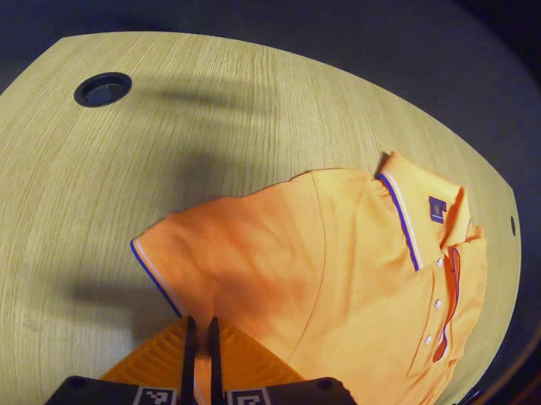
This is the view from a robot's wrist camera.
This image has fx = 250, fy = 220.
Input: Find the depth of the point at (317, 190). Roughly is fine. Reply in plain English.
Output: Somewhere near 19 centimeters.
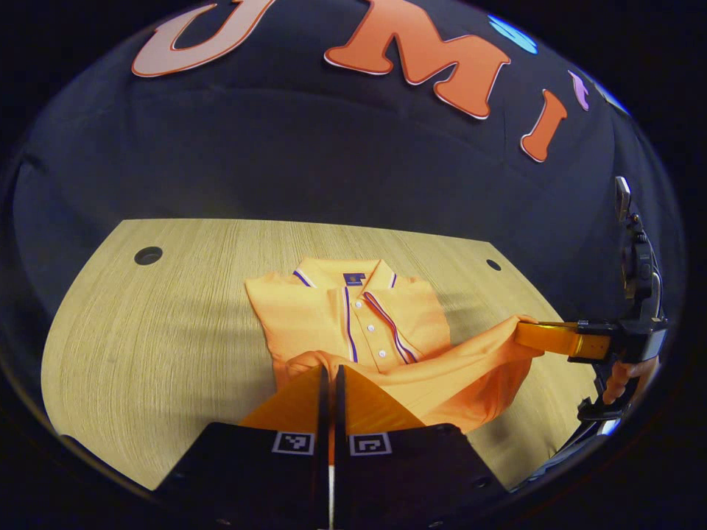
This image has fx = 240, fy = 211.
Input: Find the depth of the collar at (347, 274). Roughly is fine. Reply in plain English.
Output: Somewhere near 41 centimeters.
